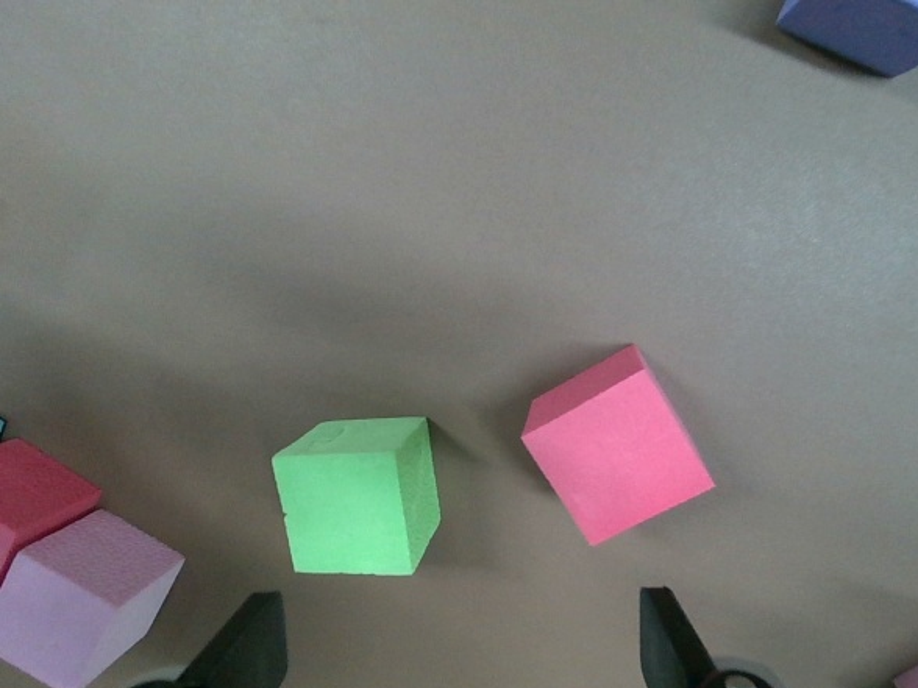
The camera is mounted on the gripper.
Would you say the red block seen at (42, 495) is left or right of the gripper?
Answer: Left
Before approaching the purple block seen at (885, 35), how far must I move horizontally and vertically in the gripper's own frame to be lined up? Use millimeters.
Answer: 159 millimeters to the right, 182 millimeters up
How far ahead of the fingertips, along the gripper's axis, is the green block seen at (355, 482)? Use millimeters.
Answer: ~108 millimeters
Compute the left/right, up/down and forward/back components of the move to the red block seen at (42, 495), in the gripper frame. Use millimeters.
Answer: 243 millimeters to the left, 25 millimeters down, 168 millimeters forward
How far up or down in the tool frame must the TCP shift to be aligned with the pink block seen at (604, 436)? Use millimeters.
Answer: 24 millimeters up
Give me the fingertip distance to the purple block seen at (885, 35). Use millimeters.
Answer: ~257 millimeters
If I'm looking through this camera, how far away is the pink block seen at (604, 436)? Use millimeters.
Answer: ~253 millimeters
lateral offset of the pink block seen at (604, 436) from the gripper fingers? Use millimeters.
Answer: 54 millimeters to the right
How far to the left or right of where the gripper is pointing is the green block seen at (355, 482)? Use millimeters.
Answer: 54 millimeters to the left
